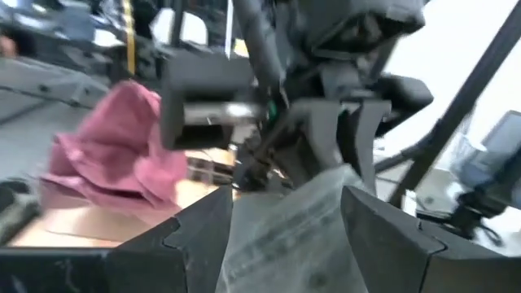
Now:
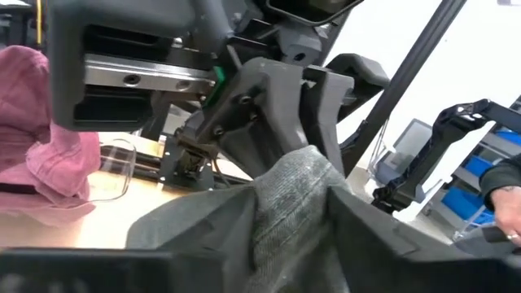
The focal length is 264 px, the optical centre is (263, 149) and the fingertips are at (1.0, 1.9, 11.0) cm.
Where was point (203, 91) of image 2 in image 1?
[261, 119]
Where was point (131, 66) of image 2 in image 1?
[212, 108]
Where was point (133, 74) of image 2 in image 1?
[213, 114]
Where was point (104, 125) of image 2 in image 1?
[192, 146]
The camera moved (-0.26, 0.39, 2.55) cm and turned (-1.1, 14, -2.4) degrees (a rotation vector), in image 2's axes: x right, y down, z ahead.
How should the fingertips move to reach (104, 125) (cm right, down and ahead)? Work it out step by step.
In image 1: (192, 146)
Lens distortion: small, but the shift is too small to rely on once the turn is undone
Depth by eye ~ 11.1 cm
Right of the camera = (x - centre x) * depth / focal length = (104 - 263) * 11.1 / 264 = -6.7 cm
Down from the camera = (y - centre y) * depth / focal length = (125 - 149) * 11.1 / 264 = -1.0 cm
Offset = (right, down, depth) - fingertips = (-6.7, -1.0, 11.1) - (1.0, 1.9, 11.0) = (-7.7, -2.9, 0.1) cm
Between the fingers? no
